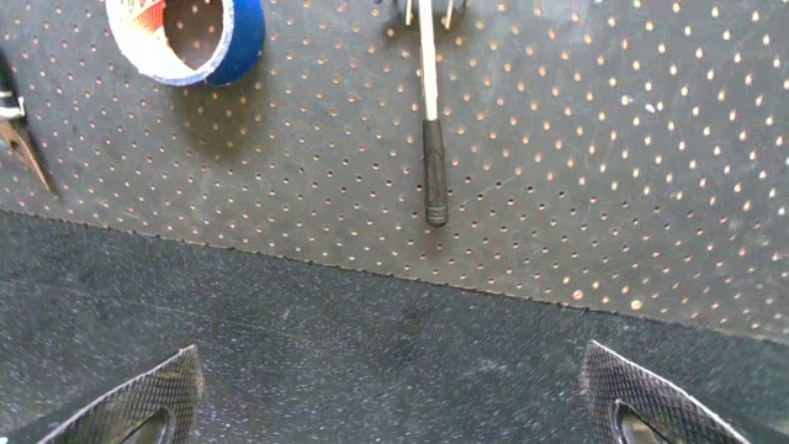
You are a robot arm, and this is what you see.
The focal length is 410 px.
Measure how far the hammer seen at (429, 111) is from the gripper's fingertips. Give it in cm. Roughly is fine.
Around 24 centimeters.
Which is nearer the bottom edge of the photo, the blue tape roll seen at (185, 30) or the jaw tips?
The jaw tips.
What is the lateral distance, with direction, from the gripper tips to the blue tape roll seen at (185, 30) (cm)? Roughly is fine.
Left by 17 centimeters.
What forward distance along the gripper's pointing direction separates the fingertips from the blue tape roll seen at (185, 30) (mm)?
Around 275 millimeters.
